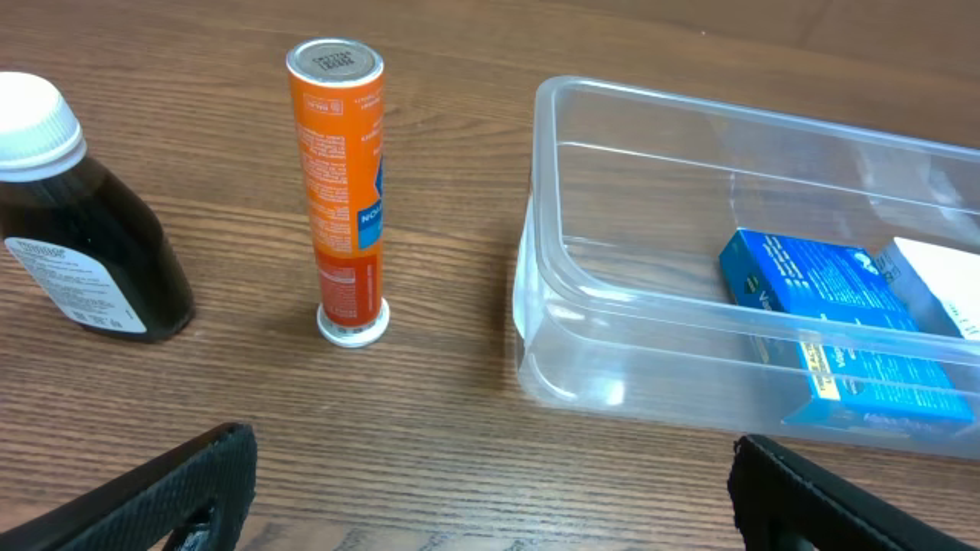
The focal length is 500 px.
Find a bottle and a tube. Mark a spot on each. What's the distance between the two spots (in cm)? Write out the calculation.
Bottle: pixel (84, 230), depth ≈ 17.0 cm
Tube: pixel (345, 184), depth ≈ 16.3 cm
Gap across the image ≈ 9.3 cm
Depth gap = 17.0 − 16.3 = 0.7 cm
Straight-line distance = √(gap across the image² + depth gap²) = √(9.3² + 0.7²) = 9.3 cm
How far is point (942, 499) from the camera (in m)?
0.24
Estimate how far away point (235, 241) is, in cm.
26.5
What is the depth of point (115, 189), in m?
0.18
